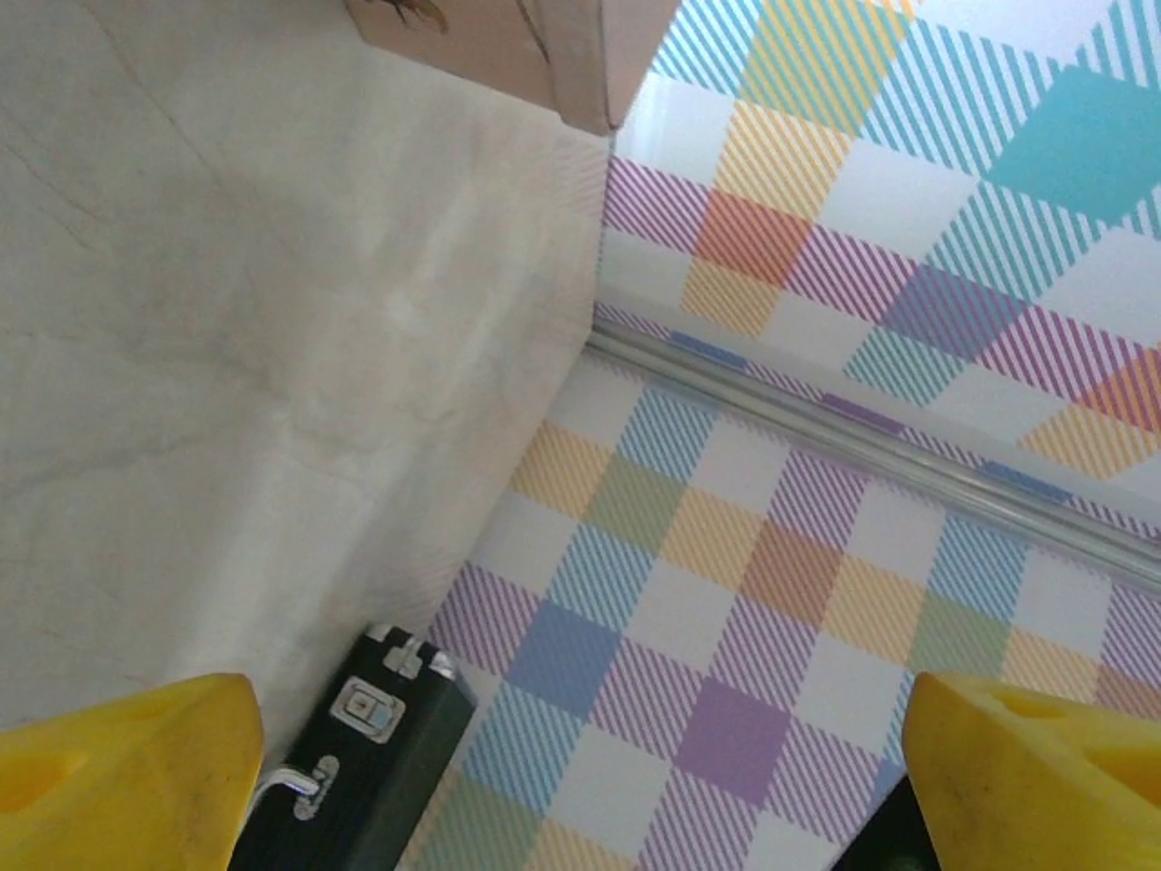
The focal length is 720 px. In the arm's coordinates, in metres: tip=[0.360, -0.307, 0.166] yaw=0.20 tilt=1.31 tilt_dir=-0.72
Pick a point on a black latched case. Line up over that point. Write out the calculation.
Black latched case: pixel (363, 746)
Where the gripper would land: left of the picture
Gap right in the picture: about -0.109 m (measured parallel to the ground, though from here the point appears right of the landing spot)
Gap up in the picture: about -0.355 m
Picture right, in the arm's axes = (cos(yaw), sin(yaw)) = (cos(0.20), sin(0.20)) = (0.980, 0.199)
Picture up, in the arm's axes = (-sin(yaw), cos(yaw)) = (-0.199, 0.980)
Move = gap right * picture right + gap up * picture up = -0.109 * (0.980, 0.199) + (-0.355) * (-0.199, 0.980) = (-0.036, -0.370) m
Goal = tip + move = (0.360, -0.307) + (-0.036, -0.370) = (0.324, -0.677) m
Distance to move = sqrt((-0.036)^2 + (-0.370)^2) = 0.372 m
Already lined up (within 0.02 m)? 0.372 >= 0.02, so no
